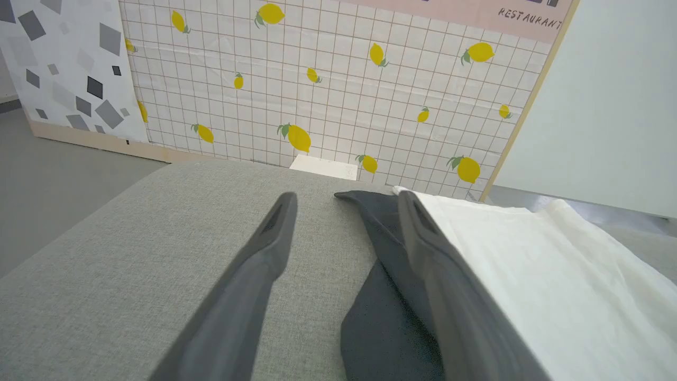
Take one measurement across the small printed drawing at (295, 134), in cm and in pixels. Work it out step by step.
True size ≈ 12.1 cm
Opposite edges: (284, 124), (309, 148)
Size in pixels = √((309 − 284)² + (148 − 124)²) = 35 px
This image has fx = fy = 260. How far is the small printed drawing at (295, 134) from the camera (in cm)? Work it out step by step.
Distance from the camera = focal length × true size / size in pixels = 260 × 12.1 / 35 = 89.9 cm
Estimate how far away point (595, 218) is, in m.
1.146
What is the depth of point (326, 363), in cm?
17.6
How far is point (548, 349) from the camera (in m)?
0.197
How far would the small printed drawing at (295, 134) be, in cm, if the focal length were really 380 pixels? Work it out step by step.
Distance from the camera = focal length × true size / size in pixels = 380 × 12.1 / 35 = 131.4 cm
